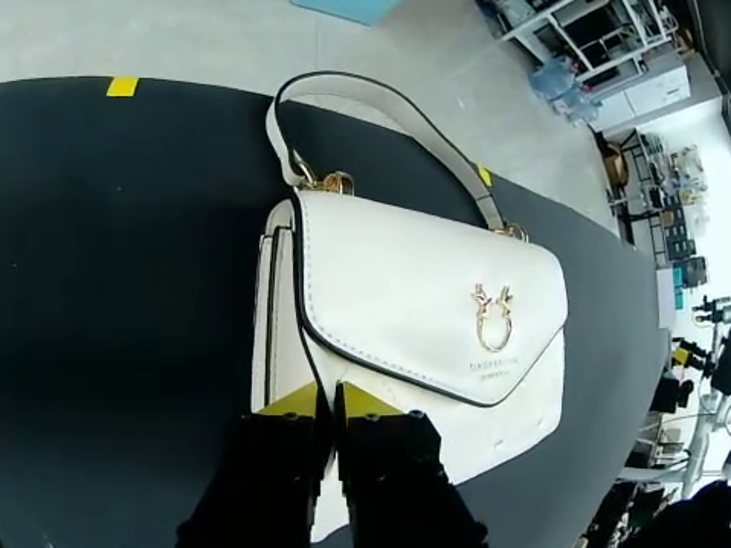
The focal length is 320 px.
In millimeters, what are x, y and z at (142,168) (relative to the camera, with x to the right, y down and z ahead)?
(-103, -50, 119)

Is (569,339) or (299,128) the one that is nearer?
(299,128)

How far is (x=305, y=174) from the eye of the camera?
0.513 ft

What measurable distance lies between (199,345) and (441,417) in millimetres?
120

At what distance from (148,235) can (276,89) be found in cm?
111.4

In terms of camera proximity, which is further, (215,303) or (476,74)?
(476,74)

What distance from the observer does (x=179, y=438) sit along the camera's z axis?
0.375ft

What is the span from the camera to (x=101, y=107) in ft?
0.35

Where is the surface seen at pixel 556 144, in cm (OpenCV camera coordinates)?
(185.8, -120.9, 252.0)

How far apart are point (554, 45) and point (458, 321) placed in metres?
4.25

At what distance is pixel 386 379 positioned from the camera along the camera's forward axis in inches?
5.02

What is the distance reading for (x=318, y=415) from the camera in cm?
9.3

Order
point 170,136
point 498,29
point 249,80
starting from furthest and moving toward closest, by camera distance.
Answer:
point 498,29
point 249,80
point 170,136

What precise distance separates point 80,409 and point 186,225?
102 millimetres

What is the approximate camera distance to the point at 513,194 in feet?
0.94

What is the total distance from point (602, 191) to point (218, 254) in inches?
187.25

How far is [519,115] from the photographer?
213.9cm

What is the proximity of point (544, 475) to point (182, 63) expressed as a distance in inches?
54.34

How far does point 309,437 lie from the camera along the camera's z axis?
0.08 meters

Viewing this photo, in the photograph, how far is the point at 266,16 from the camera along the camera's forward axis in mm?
1009

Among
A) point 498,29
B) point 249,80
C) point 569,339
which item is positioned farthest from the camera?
point 498,29

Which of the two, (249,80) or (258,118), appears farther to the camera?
(249,80)

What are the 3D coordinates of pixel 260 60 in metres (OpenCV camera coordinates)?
(-0.373, -0.806, 0.974)
